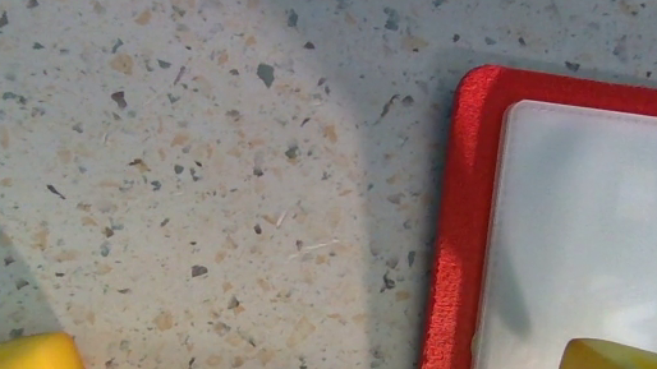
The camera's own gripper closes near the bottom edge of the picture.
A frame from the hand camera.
The fingertips would come level with the glossy red rectangular wallet at (458, 261) after a forward move of 1.4 cm.
Compared with the fingertips, the glossy red rectangular wallet at (458, 261) sits off to the side by 2.8 cm to the right.
